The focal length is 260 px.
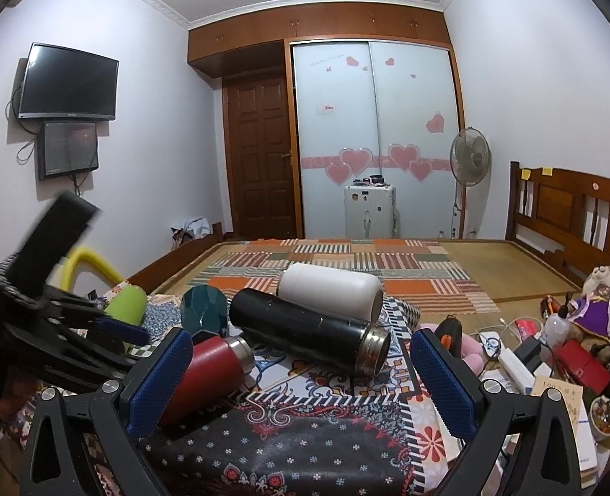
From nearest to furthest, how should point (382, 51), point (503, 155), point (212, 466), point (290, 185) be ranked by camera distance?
point (212, 466) → point (503, 155) → point (382, 51) → point (290, 185)

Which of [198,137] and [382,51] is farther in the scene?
[198,137]

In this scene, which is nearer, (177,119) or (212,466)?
(212,466)

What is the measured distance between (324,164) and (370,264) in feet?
4.39

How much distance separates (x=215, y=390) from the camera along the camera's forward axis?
209 millimetres

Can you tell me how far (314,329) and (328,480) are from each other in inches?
6.21

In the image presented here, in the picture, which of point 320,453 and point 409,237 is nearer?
point 320,453

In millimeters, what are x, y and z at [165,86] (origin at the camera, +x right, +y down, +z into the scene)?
(-1187, -1410, 1682)

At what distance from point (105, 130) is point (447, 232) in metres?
2.81

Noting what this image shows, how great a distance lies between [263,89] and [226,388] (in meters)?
3.04

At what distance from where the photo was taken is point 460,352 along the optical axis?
0.43 meters

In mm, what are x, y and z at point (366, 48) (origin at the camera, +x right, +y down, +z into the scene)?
(554, -1786, 1758)

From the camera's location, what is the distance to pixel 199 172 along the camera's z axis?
7.985 ft

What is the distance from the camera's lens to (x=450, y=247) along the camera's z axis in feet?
4.11

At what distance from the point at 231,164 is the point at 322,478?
3059mm

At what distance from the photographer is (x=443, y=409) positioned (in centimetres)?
7.5

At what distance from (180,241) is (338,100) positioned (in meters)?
1.78

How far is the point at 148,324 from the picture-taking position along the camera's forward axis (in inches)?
14.89

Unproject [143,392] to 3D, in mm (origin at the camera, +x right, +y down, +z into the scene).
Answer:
(-55, 48, 65)

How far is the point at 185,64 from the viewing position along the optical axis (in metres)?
1.90

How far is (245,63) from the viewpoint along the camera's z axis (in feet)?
7.31

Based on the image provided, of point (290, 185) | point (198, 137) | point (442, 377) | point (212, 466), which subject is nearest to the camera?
point (442, 377)

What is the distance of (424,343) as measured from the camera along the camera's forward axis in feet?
0.34
